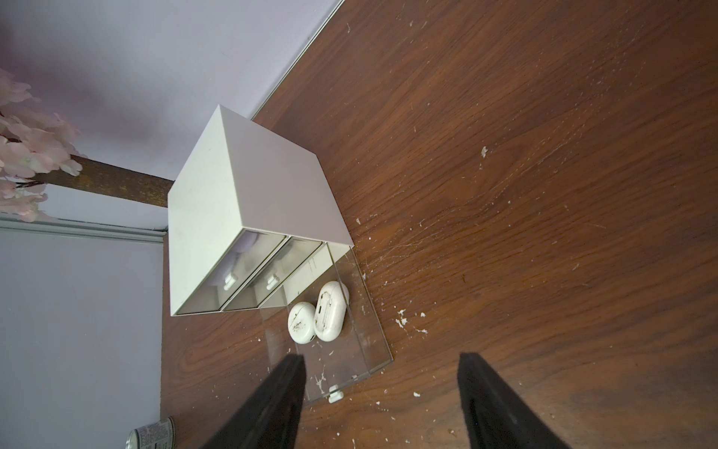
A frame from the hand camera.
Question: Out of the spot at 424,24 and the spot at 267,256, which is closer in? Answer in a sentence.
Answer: The spot at 424,24 and the spot at 267,256 differ in depth, and the closer of them is the spot at 267,256.

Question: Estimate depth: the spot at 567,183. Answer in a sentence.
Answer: Measured from the camera, the spot at 567,183 is 208 mm away.

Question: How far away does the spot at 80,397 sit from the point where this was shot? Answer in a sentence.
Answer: Relative to the camera, the spot at 80,397 sits at a depth of 566 mm.

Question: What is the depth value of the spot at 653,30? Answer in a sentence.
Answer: In camera coordinates, the spot at 653,30 has a depth of 193 mm.

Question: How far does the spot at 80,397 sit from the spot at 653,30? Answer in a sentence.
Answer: A straight line from the spot at 653,30 to the spot at 80,397 would be 1077 mm long.

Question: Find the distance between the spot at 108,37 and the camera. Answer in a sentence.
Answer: From the lens, the spot at 108,37 is about 399 mm away.

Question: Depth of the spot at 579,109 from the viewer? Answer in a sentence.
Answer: In camera coordinates, the spot at 579,109 has a depth of 212 mm.

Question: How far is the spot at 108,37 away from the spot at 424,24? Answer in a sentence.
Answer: A straight line from the spot at 108,37 to the spot at 424,24 would be 496 mm long.

